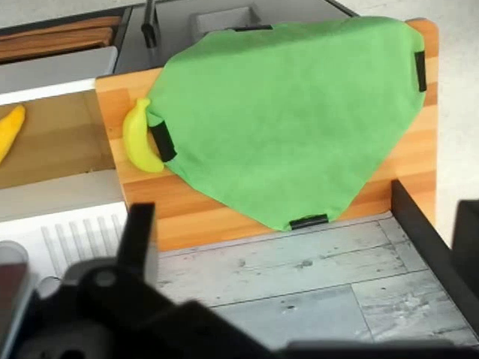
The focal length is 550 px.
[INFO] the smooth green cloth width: 36.3 cm
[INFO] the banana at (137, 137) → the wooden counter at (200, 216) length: 14.4 cm
